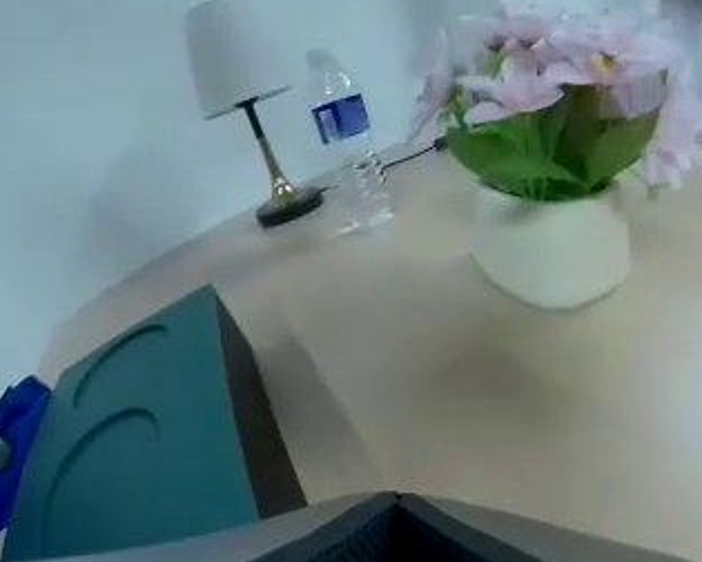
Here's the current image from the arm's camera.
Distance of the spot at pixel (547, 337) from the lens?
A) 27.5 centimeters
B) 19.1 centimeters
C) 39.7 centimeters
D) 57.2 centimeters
B)
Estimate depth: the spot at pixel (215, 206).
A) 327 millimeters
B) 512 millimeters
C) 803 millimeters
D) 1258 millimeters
C)
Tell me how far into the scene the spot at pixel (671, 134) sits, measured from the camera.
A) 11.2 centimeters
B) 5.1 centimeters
A)
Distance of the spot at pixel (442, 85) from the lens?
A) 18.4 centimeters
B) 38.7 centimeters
A)
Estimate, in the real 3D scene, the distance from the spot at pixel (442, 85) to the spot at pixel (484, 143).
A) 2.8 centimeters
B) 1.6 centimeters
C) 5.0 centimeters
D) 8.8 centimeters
C)
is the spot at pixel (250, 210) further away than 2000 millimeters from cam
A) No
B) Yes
A)
